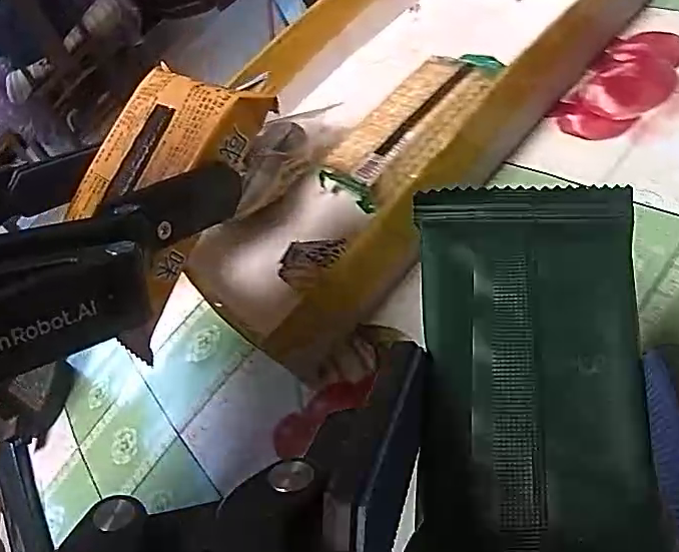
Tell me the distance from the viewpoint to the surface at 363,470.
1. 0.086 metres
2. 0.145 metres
1. 0.086 metres
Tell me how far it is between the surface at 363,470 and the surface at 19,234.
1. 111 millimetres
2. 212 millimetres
1. 111 millimetres
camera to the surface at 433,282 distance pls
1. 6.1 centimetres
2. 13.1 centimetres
2. 13.1 centimetres
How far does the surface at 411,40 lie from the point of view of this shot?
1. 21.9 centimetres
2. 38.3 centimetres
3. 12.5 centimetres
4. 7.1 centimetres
2. 38.3 centimetres
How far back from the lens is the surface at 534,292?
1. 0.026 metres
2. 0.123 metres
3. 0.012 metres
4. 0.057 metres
2. 0.123 metres
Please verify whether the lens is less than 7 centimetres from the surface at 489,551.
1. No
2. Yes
1. No
